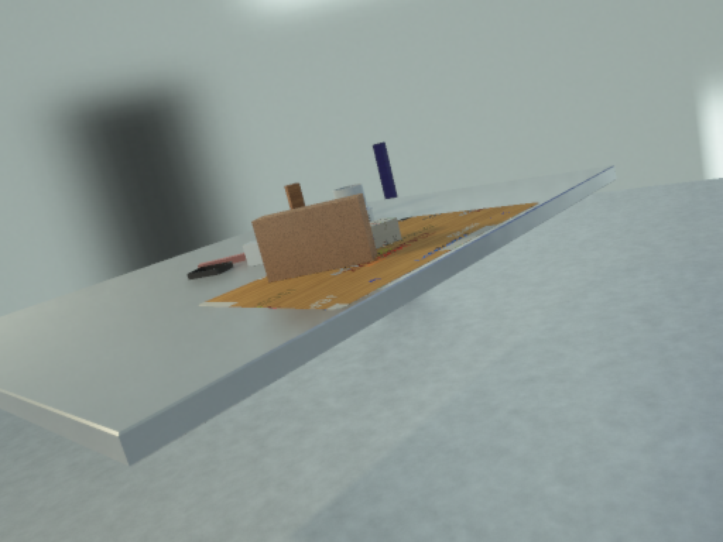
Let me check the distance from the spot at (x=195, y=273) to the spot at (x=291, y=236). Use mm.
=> approximately 302 mm
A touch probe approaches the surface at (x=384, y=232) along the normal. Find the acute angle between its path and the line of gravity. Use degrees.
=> approximately 89°
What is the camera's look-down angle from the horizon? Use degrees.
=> approximately 12°
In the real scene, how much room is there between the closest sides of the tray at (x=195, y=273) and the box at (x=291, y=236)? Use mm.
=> approximately 187 mm
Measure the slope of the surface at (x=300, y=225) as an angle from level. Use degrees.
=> approximately 90°
